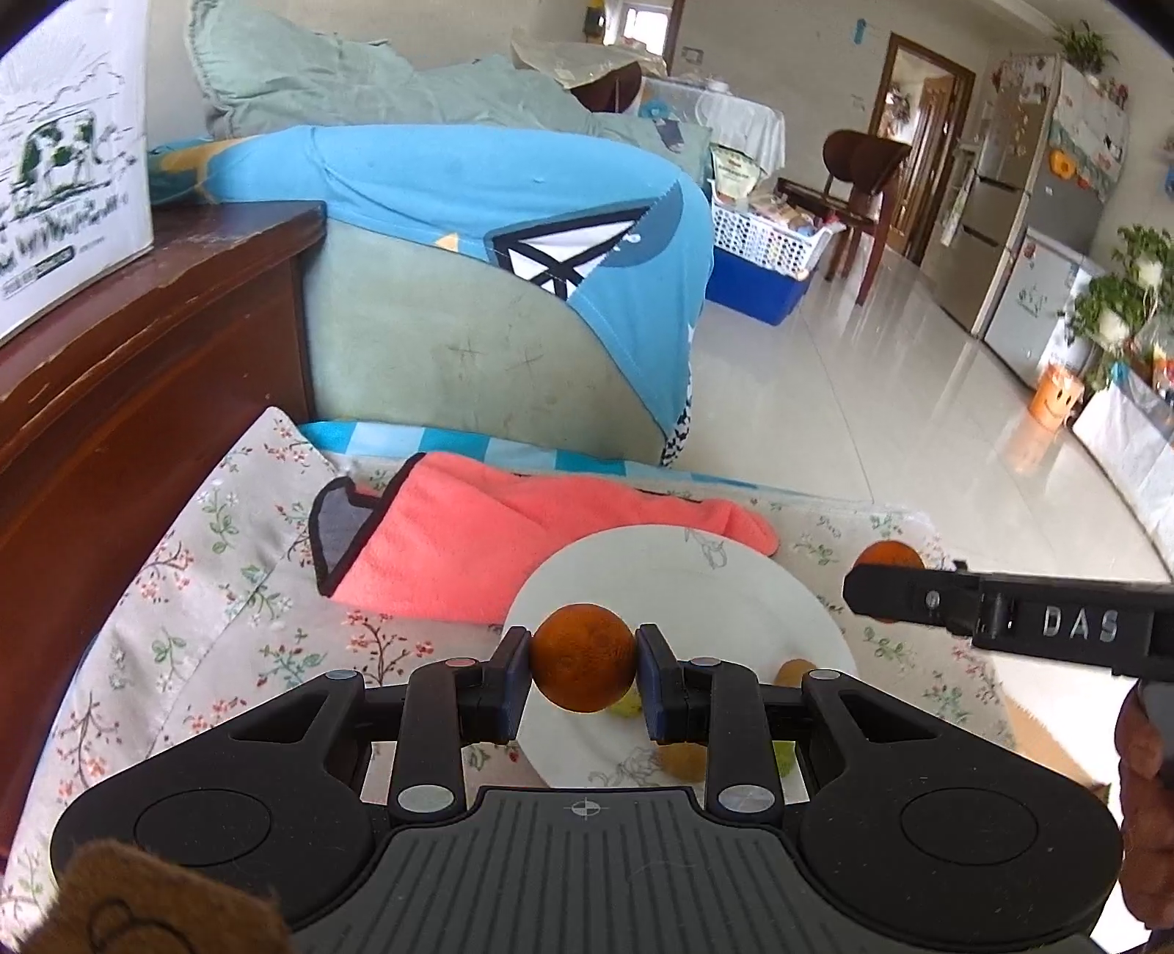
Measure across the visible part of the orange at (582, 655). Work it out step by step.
Actual size ≈ 2.9 cm
Opposite edges: (582, 604), (582, 712)
Size in the image = 712 - 604 = 108 px
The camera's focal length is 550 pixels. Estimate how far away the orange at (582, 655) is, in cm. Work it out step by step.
Distance = focal length × actual size / size in the image = 550 × 2.9 / 108 = 14.8 cm
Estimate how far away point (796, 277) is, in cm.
153.4
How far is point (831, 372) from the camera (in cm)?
149.9
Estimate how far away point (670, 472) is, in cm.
45.3
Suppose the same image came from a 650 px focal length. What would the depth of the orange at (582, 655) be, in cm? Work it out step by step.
Distance = focal length × actual size / size in the image = 650 × 2.9 / 108 = 17.5 cm
